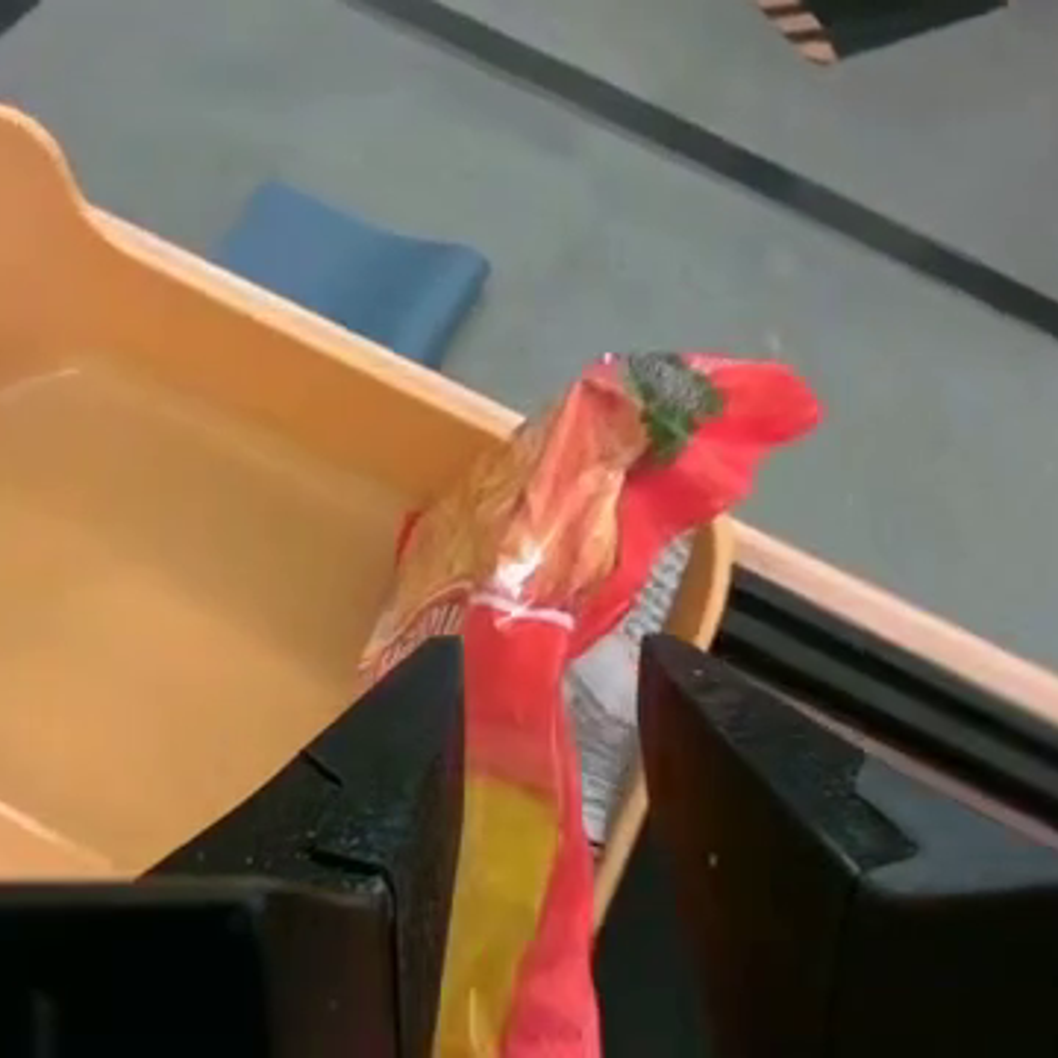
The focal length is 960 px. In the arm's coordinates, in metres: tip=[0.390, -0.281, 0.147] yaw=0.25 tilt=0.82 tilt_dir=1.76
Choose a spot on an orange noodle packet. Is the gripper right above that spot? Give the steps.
Orange noodle packet: at (533, 636)
Where the gripper would land: (555, 720)
Gap right in the picture ≈ -0.002 m
Gap up in the picture ≈ 0.012 m
Picture right, in the arm's axes = (cos(yaw), sin(yaw)) = (cos(0.25), sin(0.25)) = (0.969, 0.247)
Picture up, in the arm's axes = (-sin(yaw), cos(yaw)) = (-0.247, 0.969)
Move = gap right × picture right + gap up × picture up = -0.002 × (0.969, 0.247) + 0.012 × (-0.247, 0.969) = (-0.005, 0.011) m
Goal = tip + move = (0.390, -0.281) + (-0.005, 0.011) = (0.385, -0.270) m
Length of the move = √((-0.005)² + 0.011²) = 0.012 m
Lined up (within 0.02 m)? 0.012 < 0.02, so yes
